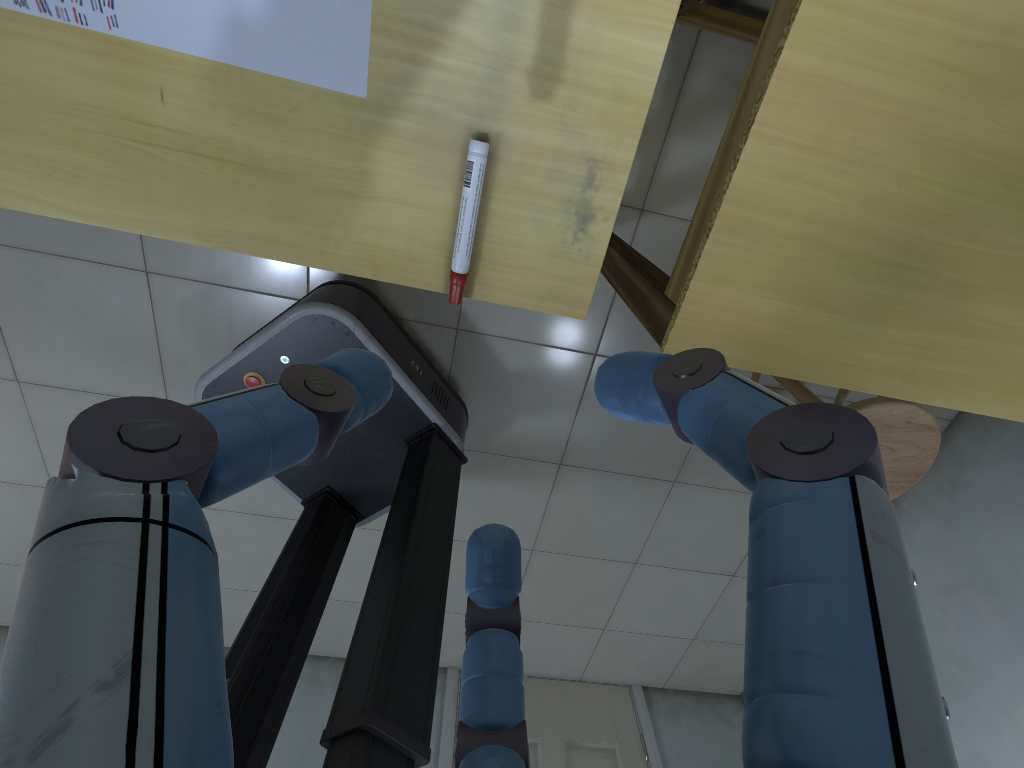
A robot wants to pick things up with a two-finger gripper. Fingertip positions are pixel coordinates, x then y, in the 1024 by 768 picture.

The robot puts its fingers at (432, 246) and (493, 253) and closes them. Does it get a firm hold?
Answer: Yes

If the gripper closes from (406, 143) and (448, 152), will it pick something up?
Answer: No

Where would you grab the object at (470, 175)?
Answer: [[446, 222], [487, 231]]

